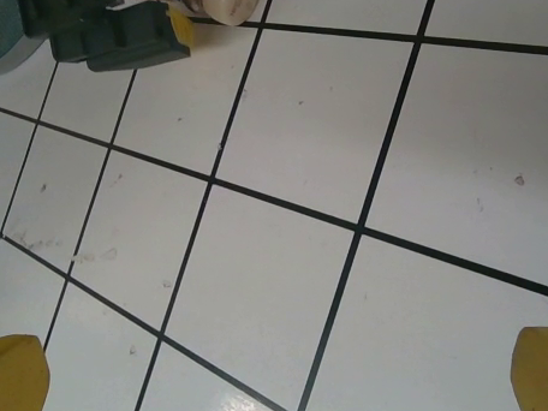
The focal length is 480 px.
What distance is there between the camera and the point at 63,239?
352 millimetres

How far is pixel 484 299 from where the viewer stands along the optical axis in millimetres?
205

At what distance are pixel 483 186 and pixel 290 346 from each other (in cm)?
12.2

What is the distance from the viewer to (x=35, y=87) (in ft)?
1.32

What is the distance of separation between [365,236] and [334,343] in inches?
2.14

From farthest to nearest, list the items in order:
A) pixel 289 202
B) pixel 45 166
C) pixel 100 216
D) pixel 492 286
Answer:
pixel 45 166
pixel 100 216
pixel 289 202
pixel 492 286

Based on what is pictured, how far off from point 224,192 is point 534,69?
0.563ft

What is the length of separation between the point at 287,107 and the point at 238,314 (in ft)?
0.39

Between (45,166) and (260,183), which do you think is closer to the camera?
(260,183)

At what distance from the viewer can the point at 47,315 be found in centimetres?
34.8

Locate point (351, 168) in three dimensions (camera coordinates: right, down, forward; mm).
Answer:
(40, -19, 244)

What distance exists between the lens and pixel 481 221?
0.689 ft

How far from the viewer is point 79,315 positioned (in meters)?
0.33

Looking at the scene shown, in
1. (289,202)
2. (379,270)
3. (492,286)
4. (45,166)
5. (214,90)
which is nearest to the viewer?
(492,286)

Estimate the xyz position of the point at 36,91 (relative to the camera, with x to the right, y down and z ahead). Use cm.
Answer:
(-20.5, -9.8, 40.1)

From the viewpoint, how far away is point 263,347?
0.26m

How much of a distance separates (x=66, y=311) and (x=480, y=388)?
27.0cm

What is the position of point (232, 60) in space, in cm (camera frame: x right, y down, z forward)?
(-2.6, -9.1, 29.5)

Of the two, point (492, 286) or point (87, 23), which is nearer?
point (492, 286)

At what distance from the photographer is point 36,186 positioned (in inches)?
14.93

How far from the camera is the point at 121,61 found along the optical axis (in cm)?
25.9

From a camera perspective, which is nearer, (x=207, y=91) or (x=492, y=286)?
(x=492, y=286)

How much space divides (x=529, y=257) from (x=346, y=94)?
0.12m
